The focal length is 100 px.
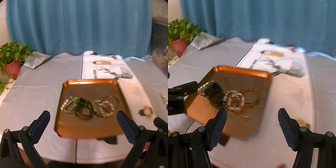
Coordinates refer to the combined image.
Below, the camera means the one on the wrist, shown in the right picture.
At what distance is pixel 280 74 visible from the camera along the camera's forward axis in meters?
0.373

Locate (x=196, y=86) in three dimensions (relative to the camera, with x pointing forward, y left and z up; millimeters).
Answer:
(140, 89, -4)

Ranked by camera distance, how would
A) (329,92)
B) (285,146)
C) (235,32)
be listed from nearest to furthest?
1. (285,146)
2. (329,92)
3. (235,32)

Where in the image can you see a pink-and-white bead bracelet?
(236, 101)

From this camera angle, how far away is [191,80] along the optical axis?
14.75 inches

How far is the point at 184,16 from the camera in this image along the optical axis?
0.574 metres

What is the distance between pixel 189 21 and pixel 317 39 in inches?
38.54

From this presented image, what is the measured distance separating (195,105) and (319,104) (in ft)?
1.283

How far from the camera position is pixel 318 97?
0.272 m

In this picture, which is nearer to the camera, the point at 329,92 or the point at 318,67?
the point at 329,92

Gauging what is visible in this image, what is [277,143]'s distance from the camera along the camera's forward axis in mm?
186

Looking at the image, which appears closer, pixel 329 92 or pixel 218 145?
pixel 218 145

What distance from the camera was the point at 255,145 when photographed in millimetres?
188

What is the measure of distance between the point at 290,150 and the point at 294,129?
15.1cm

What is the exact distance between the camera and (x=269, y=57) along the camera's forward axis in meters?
0.479

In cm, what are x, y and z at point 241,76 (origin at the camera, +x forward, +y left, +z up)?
(37.1, 4.1, 2.7)

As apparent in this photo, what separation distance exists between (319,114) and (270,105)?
5.98 inches

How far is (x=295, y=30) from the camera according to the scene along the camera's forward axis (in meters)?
0.472
